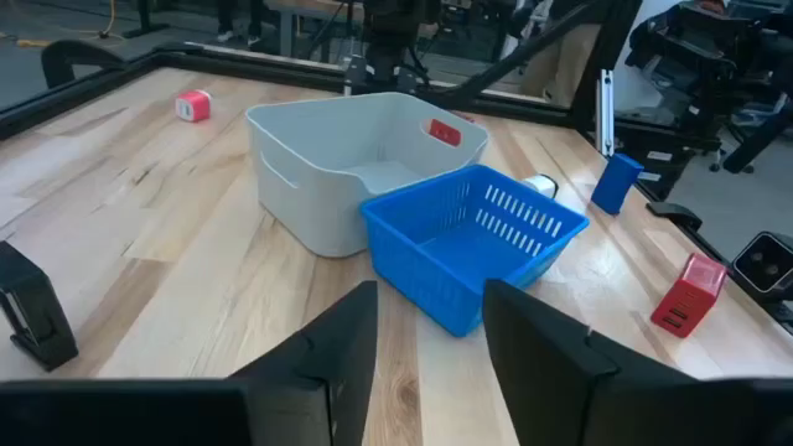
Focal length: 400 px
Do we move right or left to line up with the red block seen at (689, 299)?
That's right.
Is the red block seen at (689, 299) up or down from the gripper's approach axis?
Move the gripper down.
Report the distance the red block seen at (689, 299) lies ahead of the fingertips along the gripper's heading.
Something like 16 cm.
